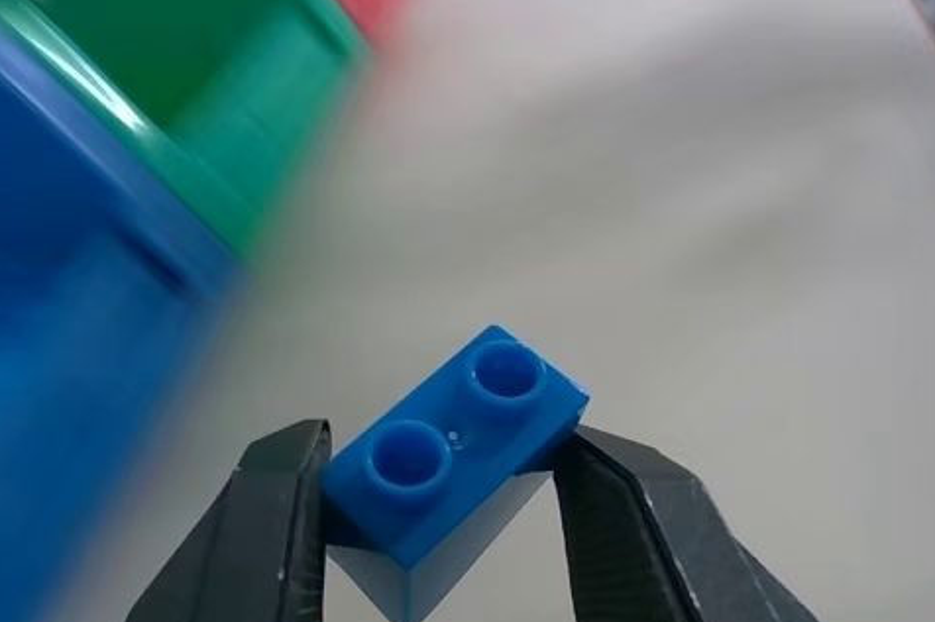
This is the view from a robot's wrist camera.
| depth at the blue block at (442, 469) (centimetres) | 8.9 |
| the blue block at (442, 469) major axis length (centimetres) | 3.6 |
